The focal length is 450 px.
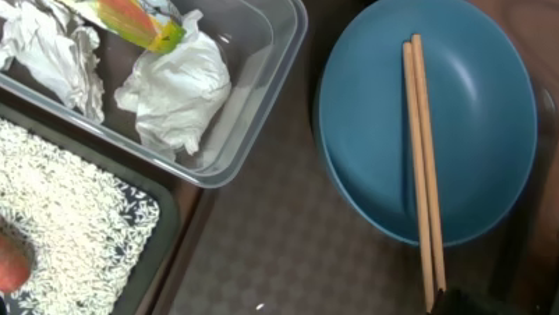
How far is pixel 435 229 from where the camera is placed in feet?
1.191

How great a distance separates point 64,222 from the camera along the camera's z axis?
30.8 cm

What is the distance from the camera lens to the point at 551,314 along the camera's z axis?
46.8cm

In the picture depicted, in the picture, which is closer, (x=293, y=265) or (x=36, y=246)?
(x=36, y=246)

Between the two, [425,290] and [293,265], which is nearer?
[425,290]

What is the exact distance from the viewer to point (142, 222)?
331 millimetres

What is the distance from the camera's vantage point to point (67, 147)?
312 mm

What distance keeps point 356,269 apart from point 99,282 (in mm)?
211

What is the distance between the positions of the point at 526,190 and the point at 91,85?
407 millimetres

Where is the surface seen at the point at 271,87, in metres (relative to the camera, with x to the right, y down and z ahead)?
(-0.006, -0.043, 0.278)

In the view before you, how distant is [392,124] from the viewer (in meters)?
0.414

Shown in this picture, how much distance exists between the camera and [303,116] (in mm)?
386

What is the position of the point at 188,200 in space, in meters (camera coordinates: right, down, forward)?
(-0.071, 0.033, 0.346)

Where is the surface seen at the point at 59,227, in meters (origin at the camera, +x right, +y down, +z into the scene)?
(-0.158, 0.051, 0.307)

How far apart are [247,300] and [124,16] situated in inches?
9.12

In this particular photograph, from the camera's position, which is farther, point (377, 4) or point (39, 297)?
point (377, 4)

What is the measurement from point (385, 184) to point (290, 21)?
18.4 cm

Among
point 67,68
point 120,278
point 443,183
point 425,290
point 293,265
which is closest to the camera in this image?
point 67,68

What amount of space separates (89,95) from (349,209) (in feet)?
0.760

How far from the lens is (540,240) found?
1.565 ft

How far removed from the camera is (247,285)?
14.21 inches

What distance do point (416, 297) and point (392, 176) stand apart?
0.110 meters

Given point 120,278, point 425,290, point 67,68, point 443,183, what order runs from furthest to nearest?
point 443,183
point 425,290
point 120,278
point 67,68
